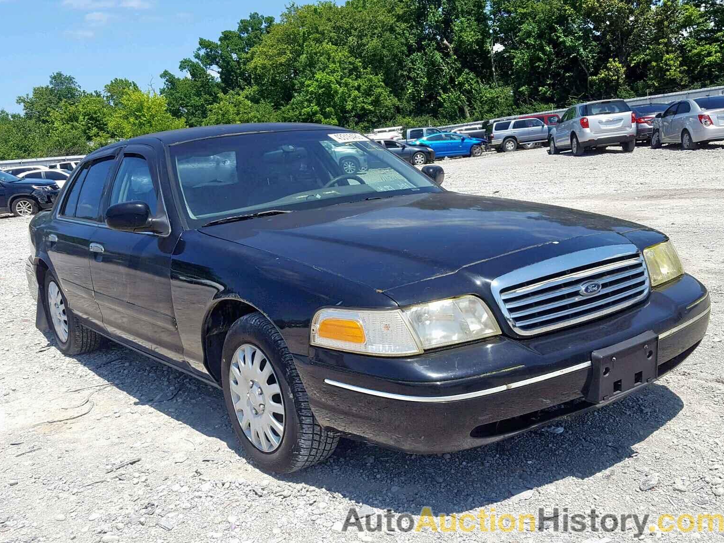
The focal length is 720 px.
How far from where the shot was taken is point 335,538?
2.88 metres

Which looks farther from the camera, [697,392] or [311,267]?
[697,392]

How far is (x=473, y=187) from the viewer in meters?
17.1

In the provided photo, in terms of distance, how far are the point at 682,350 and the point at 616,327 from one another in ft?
1.71

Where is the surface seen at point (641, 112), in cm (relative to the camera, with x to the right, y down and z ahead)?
(1051, -599, 2710)

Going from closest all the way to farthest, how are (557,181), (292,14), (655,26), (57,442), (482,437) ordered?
(482,437) → (57,442) → (557,181) → (655,26) → (292,14)

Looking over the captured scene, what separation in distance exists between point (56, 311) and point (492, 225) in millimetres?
3997

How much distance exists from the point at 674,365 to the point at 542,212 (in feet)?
3.33

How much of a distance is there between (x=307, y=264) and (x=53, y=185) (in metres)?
21.4

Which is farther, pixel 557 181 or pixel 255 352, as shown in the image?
pixel 557 181

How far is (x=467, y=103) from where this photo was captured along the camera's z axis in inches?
2205

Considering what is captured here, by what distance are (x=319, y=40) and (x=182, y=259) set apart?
2623 inches

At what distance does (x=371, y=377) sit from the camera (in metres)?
2.77

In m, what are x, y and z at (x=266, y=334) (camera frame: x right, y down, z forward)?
(-0.42, 0.28, 3.20)

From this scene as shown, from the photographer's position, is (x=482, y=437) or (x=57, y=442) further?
(x=57, y=442)

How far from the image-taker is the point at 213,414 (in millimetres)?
4338

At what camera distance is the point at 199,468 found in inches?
143

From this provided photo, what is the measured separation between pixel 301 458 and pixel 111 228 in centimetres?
182

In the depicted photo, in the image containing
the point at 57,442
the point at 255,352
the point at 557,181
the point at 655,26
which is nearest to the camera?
the point at 255,352

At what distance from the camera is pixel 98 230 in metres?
4.79

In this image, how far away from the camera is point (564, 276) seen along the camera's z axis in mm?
2988

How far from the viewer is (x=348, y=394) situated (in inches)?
113

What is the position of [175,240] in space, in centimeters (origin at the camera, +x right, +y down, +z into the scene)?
(-100, -17, 389)
